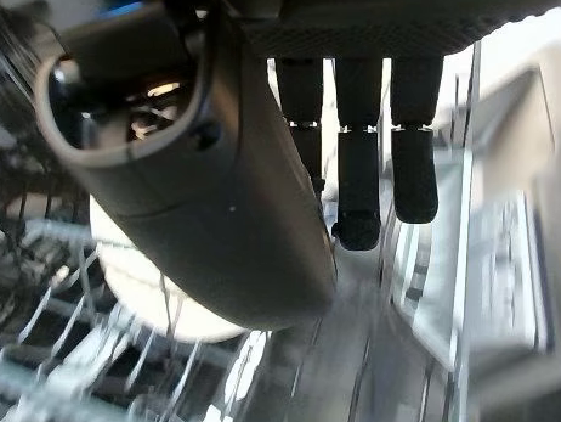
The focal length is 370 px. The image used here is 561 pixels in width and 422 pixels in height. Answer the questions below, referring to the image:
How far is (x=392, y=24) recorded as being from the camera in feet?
0.190

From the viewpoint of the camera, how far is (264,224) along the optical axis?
67 mm

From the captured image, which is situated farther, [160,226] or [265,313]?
[265,313]

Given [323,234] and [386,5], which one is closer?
[386,5]

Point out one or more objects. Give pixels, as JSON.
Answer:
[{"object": "pale plate", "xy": [159, 309]}]

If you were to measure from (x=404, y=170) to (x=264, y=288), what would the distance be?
77 mm

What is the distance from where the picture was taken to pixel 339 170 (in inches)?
5.24

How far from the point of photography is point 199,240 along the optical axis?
0.064m

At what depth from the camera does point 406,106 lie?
0.123 m

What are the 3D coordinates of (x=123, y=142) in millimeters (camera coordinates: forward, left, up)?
(53, 21, 9)

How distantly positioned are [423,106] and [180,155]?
99 mm

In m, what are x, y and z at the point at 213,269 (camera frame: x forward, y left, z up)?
(0.070, 0.012, -0.010)

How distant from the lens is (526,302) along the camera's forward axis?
223 mm

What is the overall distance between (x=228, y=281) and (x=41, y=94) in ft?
0.138

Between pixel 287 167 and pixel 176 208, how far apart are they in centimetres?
2.0

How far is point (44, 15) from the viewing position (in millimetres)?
50

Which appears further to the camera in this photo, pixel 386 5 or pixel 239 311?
pixel 239 311

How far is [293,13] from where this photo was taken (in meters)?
0.053
